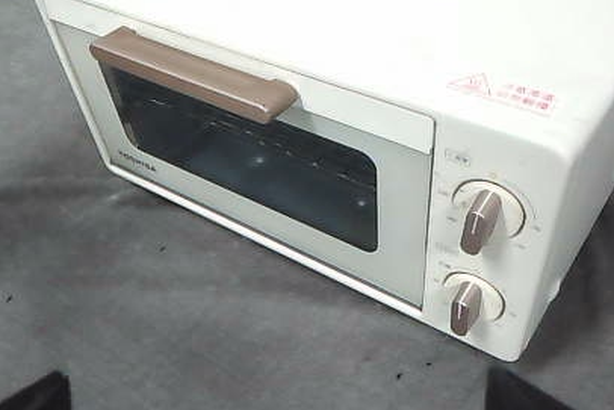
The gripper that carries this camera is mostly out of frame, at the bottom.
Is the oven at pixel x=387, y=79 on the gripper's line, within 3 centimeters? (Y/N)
N.
